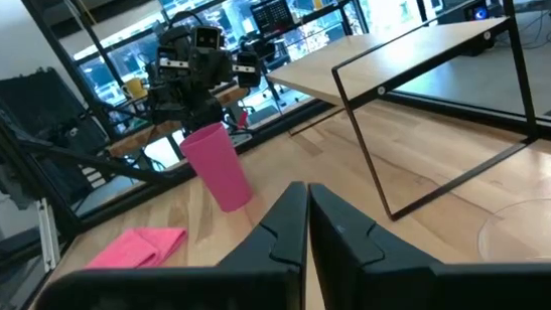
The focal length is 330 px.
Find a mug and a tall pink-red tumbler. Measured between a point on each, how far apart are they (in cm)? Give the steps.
Mug: pixel (133, 89), depth: about 199.0 cm
Tall pink-red tumbler: pixel (207, 146), depth: about 49.0 cm
Gap in the image plane: about 85.7 cm
Depth gap = 199.0 - 49.0 = 150.0 cm
Distance = sqrt(gap in the image plane^2 + depth gap^2) = sqrt(85.7^2 + 150.0^2) = 172.8 cm
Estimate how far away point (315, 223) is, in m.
0.092
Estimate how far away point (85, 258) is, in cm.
60.0
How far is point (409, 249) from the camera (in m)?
0.065
